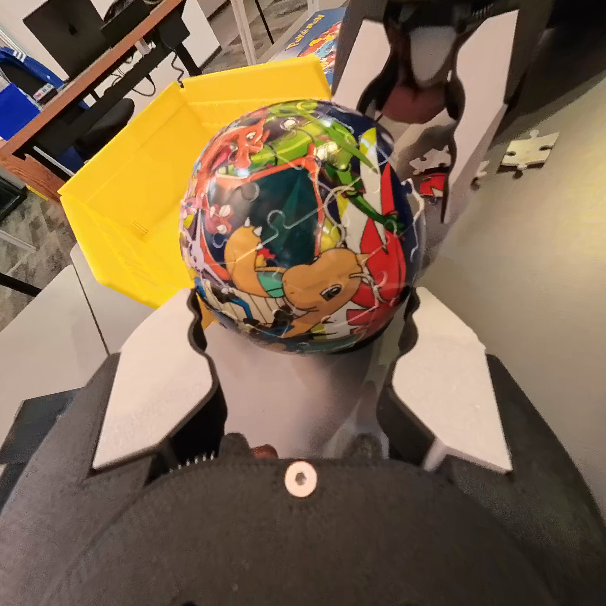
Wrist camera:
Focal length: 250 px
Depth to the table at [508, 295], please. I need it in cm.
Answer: 15.5 cm
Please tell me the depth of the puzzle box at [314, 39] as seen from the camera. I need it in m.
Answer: 0.330 m
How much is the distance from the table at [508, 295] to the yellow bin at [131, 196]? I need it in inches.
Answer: 17.7 in
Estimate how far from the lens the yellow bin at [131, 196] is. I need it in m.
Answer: 0.364 m
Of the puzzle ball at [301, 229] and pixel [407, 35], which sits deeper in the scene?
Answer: pixel [407, 35]
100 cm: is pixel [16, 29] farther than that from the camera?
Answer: yep
